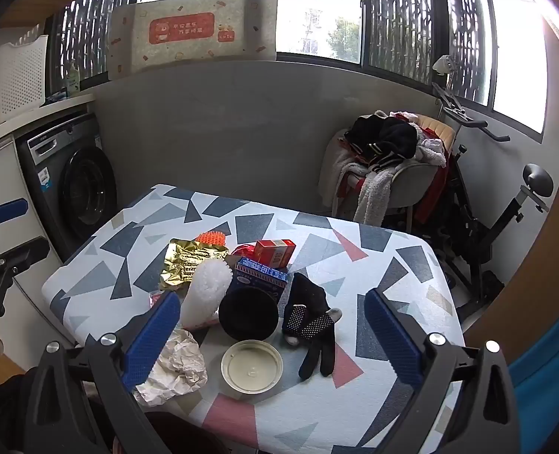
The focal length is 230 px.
Question: The red box near <275, 252> is how far from the camera in centimetres? Just the number.
Answer: 43.9

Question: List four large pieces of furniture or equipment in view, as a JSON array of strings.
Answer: ["table", "washing machine", "chair", "exercise bike"]

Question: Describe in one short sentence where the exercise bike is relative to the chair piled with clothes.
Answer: The exercise bike is next to the chair, on its right side.

Question: What depth does the camera see the spot at pixel <424, 63> at in centimetres? Just the number.
Answer: 121.3

Question: How far does the gold foil wrapper near <187, 262> lie from the point of view of this shot in centimetres? Just the number.
Answer: 40.2

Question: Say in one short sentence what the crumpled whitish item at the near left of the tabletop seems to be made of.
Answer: It seems to be made of thin plastic or paper.

Question: Depth to the round lid near <252, 366>, please. In centimetres, please. Just the number.
Answer: 30.3

